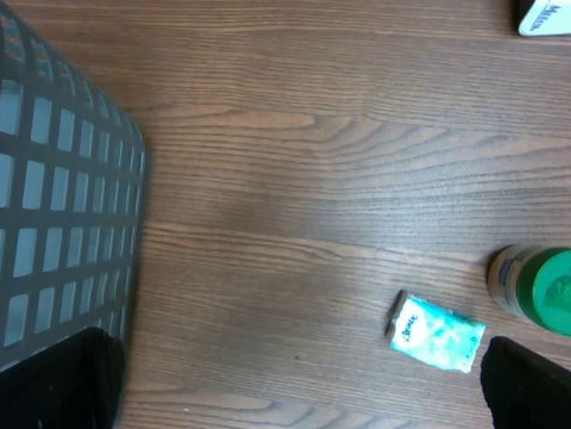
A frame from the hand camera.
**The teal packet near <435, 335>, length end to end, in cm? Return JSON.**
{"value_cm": 7.6}

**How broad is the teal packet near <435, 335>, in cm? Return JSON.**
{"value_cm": 4.9}

